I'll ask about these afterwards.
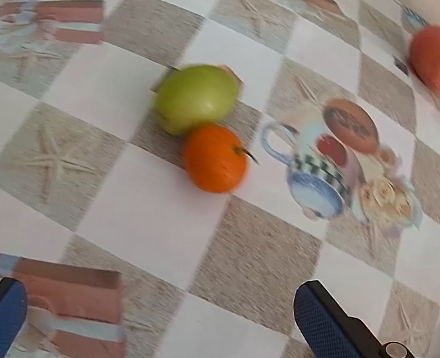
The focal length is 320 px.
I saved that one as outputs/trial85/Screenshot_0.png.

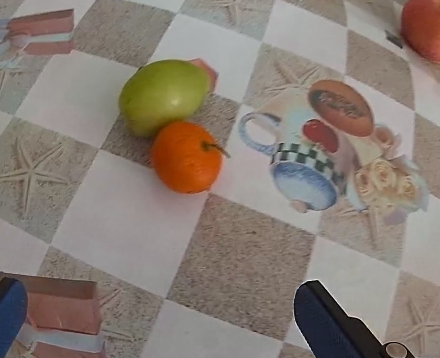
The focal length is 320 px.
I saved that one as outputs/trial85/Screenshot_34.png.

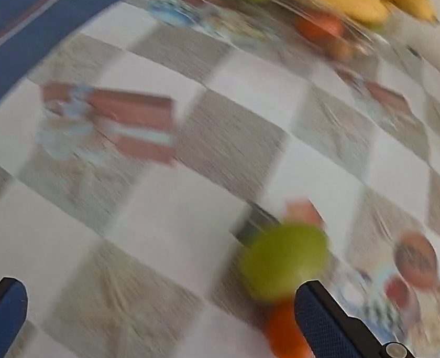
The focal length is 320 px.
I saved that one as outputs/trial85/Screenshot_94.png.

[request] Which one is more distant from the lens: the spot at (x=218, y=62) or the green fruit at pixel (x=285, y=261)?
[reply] The spot at (x=218, y=62).
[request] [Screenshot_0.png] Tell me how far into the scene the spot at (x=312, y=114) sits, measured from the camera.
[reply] About 8.5 inches.
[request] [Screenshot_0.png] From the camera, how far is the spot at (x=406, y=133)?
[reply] About 9.3 inches.
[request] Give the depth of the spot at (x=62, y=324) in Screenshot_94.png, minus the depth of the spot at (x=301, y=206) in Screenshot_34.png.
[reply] -1.7 inches.
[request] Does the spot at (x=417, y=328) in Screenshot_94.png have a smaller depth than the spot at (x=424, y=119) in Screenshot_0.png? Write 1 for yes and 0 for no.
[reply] 1
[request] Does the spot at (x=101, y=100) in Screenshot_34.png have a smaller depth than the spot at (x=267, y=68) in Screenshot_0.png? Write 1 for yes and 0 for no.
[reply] 1
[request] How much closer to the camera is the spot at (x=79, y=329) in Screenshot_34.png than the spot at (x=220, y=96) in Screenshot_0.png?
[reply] 1.3 inches.
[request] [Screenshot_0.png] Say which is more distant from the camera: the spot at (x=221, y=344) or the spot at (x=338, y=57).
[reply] The spot at (x=338, y=57).
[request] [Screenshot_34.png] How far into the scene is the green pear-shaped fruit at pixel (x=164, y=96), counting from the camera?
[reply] About 5.9 inches.
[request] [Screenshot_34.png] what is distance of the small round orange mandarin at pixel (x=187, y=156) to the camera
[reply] About 5.7 inches.
